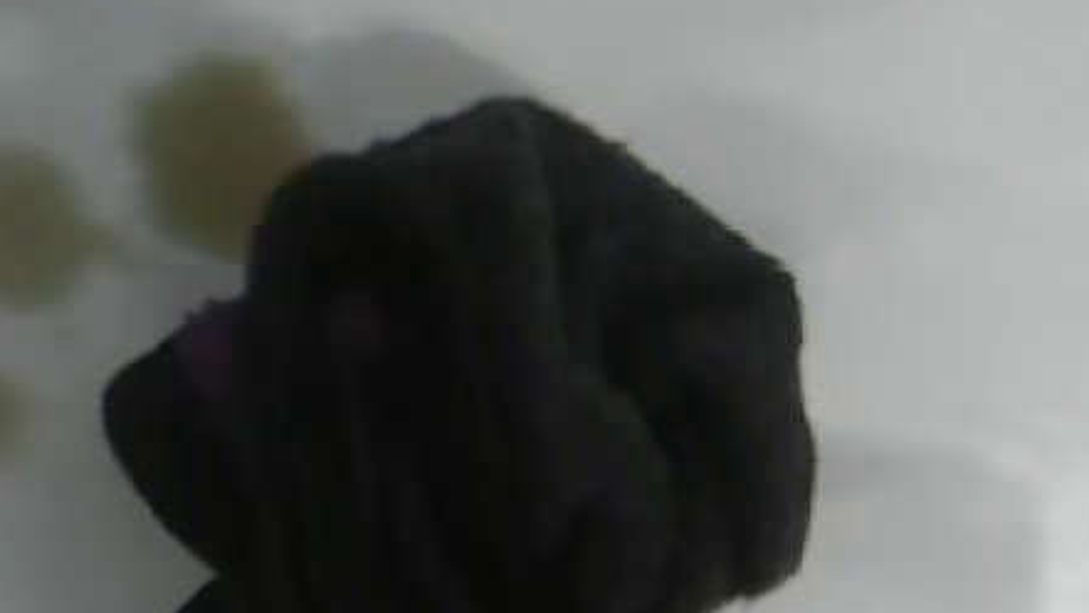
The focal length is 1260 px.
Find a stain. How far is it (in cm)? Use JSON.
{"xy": [218, 129], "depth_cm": 12.8}
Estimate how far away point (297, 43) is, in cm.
12.6
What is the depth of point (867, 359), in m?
0.134
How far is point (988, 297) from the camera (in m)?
0.133
